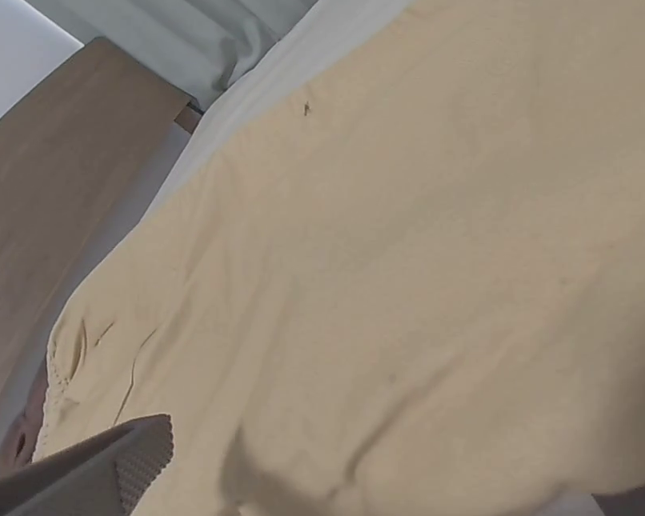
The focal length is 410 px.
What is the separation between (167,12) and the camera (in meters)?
1.08

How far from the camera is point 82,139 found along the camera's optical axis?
3.483 feet

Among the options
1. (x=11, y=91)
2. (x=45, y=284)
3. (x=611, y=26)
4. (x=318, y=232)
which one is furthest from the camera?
(x=11, y=91)

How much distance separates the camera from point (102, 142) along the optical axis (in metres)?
1.10

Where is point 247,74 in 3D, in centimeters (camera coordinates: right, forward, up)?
(-22.1, 111.1, 51.6)

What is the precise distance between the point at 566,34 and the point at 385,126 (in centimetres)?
7.8

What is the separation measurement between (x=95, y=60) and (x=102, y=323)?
1205mm

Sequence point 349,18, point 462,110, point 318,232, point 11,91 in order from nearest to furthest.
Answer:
point 462,110
point 318,232
point 349,18
point 11,91

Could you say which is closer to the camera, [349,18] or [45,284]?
[349,18]

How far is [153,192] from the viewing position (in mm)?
1160

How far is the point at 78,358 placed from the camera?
33.5 centimetres

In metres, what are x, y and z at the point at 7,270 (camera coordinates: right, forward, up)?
(-0.730, 0.845, -0.043)

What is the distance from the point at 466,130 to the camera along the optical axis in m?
0.12

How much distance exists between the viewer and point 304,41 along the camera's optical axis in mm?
655

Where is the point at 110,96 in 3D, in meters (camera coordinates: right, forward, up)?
(-0.663, 1.155, 0.481)

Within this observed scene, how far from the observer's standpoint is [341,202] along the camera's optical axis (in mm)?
157

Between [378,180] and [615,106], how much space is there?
8.2 centimetres

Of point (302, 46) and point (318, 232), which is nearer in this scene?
point (318, 232)

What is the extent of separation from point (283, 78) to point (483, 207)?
0.54m

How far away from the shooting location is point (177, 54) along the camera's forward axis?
1173mm

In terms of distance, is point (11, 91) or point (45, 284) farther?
point (11, 91)

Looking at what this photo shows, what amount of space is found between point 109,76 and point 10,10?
449 mm

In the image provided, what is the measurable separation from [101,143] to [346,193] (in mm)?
1176
